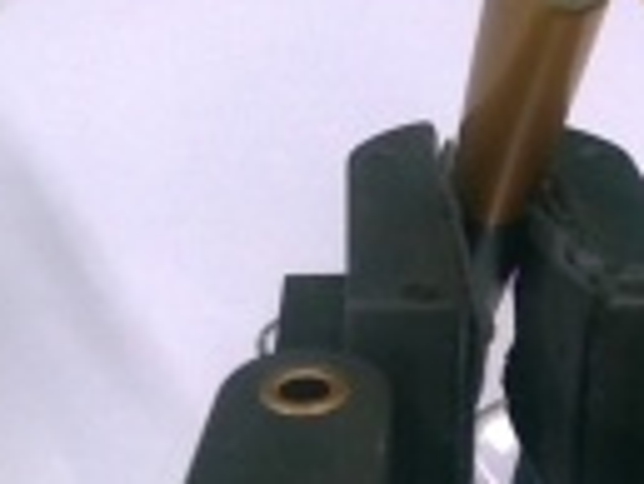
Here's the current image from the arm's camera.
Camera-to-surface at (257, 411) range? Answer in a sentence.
The depth is 70 millimeters.
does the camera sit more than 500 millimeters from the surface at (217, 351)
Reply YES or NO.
NO.
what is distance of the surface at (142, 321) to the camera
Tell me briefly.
Approximately 387 millimeters.
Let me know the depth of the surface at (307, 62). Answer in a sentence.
That's 474 millimeters.
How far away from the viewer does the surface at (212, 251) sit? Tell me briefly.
Roughly 406 millimeters from the viewpoint.
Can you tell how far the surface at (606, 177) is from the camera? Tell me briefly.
About 94 millimeters from the camera.
